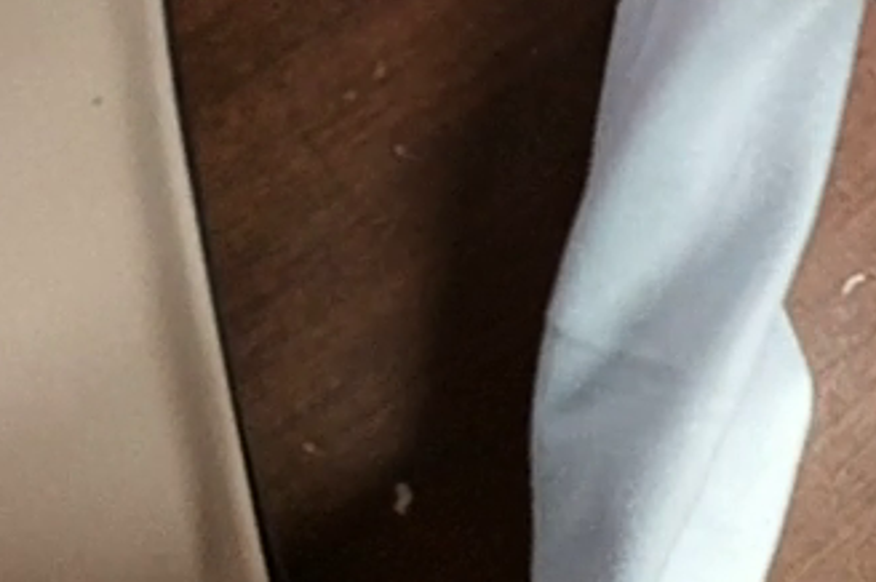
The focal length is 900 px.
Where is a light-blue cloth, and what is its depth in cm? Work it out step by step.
Position in the image: (711, 276)
Endpoints: (568, 234), (791, 279)
Size in the image = sqrt((791 - 568)^2 + (279 - 234)^2) = 227 px
True size: about 2.5 cm
Depth = focal length * true size / size in the image = 900 * 2.5 / 227 = 9.9 cm
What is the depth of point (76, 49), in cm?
9.9
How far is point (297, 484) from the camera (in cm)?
12.0
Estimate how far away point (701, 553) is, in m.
0.10
